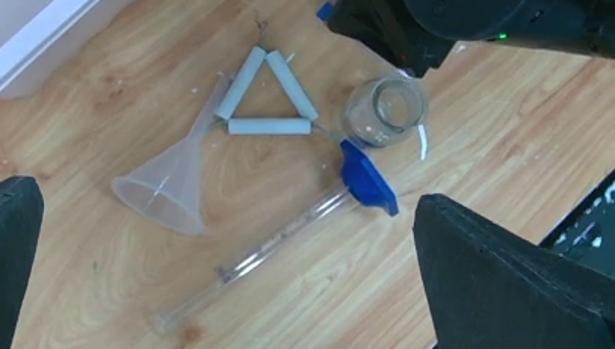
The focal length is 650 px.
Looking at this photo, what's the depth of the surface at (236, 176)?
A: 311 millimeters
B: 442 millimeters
B
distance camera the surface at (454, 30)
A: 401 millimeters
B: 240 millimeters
B
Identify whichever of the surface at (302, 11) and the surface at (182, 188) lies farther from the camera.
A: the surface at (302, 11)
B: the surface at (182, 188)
A
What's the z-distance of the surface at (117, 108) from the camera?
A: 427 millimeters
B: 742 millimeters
A
